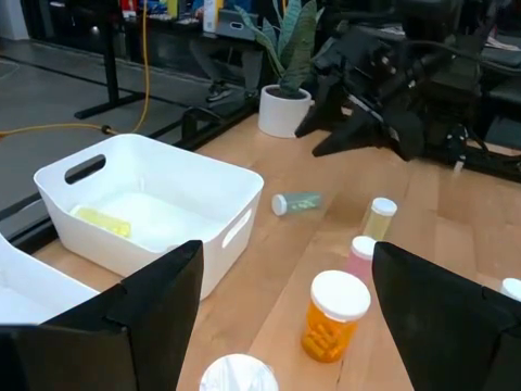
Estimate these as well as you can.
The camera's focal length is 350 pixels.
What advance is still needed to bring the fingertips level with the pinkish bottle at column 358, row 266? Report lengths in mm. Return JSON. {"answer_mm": 187}
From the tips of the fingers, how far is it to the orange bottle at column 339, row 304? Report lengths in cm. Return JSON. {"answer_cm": 16.3}
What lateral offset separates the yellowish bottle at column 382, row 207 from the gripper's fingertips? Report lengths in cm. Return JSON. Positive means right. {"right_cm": 12.5}
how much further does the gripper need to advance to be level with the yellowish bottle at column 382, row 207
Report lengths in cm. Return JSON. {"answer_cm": 26.0}
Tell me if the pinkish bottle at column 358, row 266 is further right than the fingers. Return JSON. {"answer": true}
